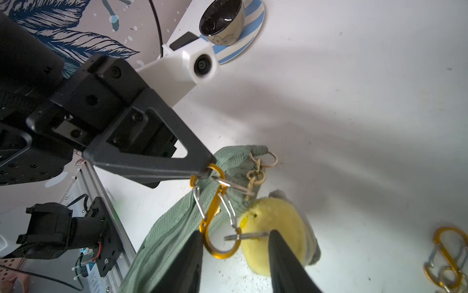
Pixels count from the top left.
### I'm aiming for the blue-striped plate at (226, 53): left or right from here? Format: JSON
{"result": "left"}

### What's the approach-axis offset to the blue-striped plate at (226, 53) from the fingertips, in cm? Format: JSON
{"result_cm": 38.8}

